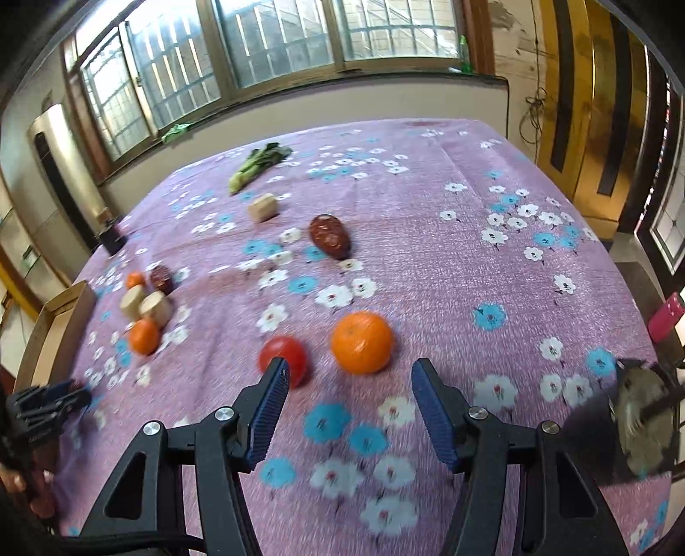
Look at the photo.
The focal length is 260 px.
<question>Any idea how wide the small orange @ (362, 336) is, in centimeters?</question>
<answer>Around 3.5 cm, I'd say.</answer>
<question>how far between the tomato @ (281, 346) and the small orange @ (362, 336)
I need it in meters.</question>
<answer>I get 0.048 m.</answer>
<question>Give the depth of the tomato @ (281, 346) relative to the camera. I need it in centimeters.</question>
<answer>Its depth is about 14.7 cm.</answer>
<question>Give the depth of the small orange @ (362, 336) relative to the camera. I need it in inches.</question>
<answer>5.5 in, roughly.</answer>
